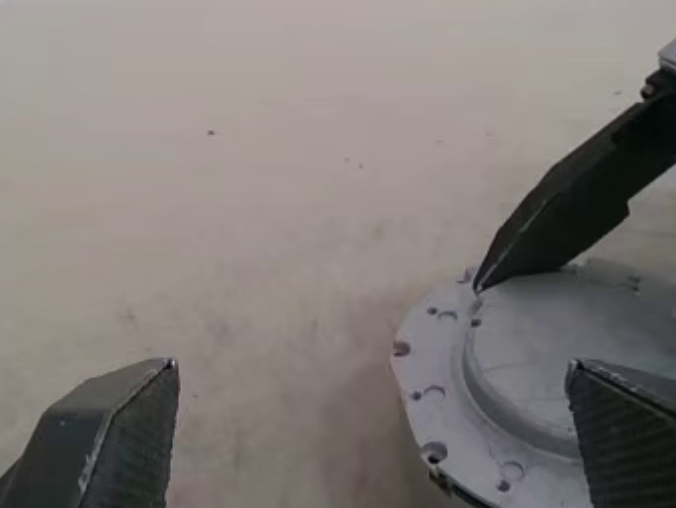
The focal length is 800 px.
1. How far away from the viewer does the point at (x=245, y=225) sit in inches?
12.0 in
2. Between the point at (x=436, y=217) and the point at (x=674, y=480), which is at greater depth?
the point at (x=436, y=217)
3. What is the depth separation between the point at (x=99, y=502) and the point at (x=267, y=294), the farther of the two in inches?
8.0 in
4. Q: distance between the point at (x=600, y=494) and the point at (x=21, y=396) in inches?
7.7 in
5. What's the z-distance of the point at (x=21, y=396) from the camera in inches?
9.4 in
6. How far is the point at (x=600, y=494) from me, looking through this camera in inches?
3.8 in
